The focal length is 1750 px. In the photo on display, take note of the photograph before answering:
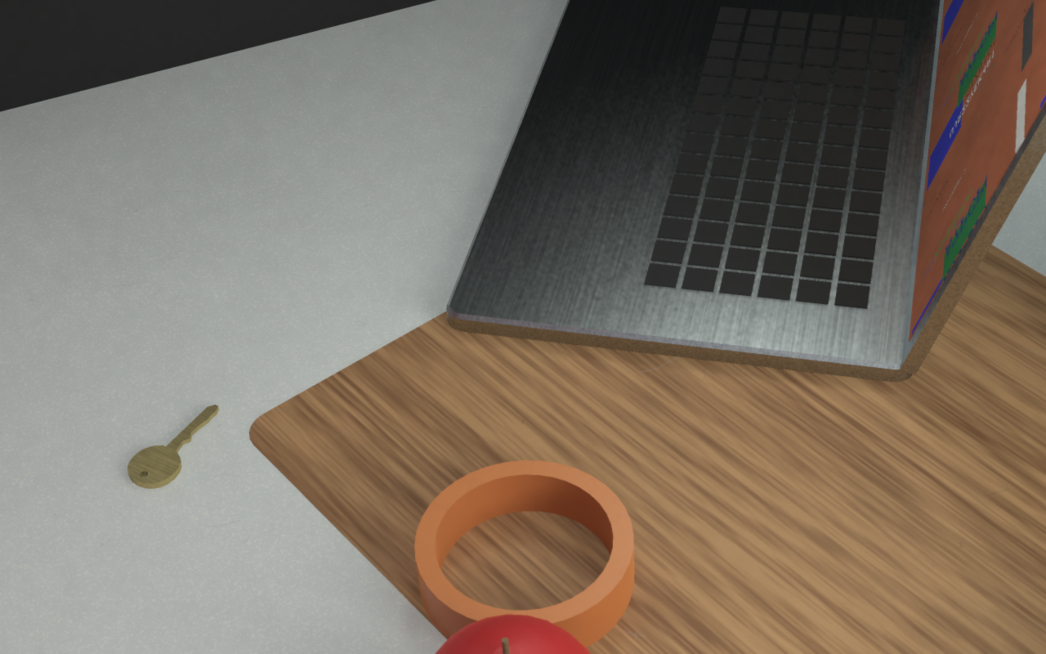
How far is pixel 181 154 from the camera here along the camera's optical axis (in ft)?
3.307

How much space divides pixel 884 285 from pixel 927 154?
0.107 meters

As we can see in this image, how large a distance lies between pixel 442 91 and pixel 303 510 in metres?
0.335

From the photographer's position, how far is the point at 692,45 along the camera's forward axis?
1.041 metres

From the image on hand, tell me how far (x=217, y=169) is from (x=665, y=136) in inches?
10.02

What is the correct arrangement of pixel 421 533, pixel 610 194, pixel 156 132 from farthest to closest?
pixel 156 132 > pixel 610 194 > pixel 421 533

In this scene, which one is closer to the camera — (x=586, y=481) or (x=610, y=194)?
(x=586, y=481)

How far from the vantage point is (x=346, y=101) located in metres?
1.038

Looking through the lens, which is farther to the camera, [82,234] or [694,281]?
[82,234]

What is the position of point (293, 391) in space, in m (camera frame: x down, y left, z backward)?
(0.032, 0.112, -0.855)

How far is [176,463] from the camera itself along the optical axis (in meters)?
0.818

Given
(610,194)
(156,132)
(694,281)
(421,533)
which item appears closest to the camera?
(421,533)

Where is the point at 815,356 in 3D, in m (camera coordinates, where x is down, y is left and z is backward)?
(0.014, -0.140, -0.837)

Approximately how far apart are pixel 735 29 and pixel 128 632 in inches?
20.60

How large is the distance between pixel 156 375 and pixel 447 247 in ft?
0.553

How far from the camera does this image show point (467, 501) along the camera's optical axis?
0.770 metres

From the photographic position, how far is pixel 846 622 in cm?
73.2

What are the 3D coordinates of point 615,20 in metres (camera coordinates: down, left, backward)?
(-0.187, -0.057, -1.066)

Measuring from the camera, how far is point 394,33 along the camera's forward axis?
1.092m

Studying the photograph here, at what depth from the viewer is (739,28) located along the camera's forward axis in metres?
1.050

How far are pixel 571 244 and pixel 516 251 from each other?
0.029 m

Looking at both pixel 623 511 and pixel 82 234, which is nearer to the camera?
pixel 623 511

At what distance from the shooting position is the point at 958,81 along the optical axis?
920mm
